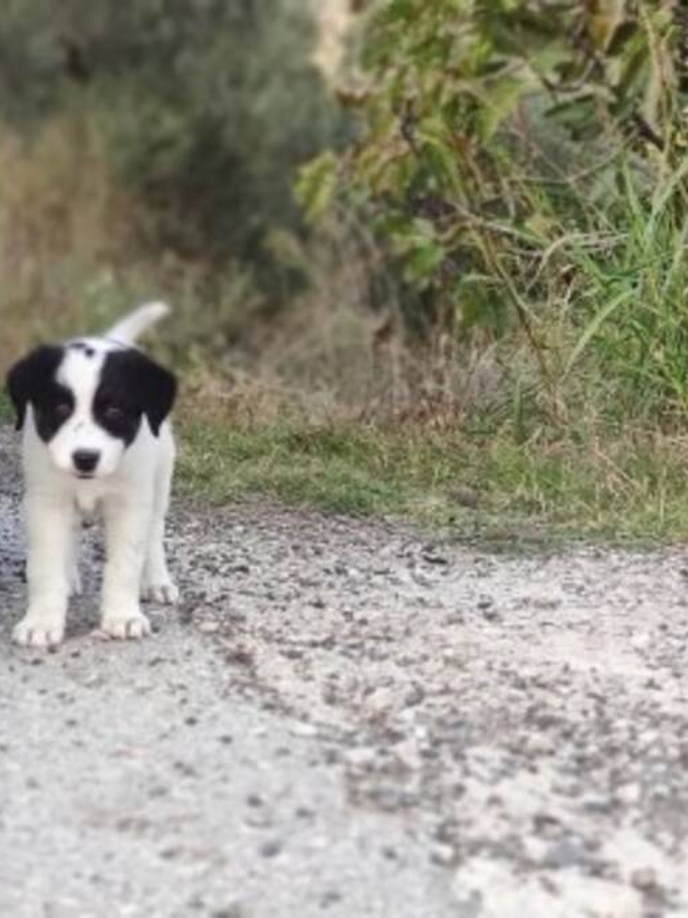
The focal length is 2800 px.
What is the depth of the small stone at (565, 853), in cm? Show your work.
Endpoints: (542, 858), (588, 854)
True span ≈ 6.0 cm
Span in pixels = sqrt((588 - 542)^2 + (858 - 854)^2) = 46 px
Distance = focal length * true span / span in pixels = 2800 * 6.0 / 46 = 365.2 cm
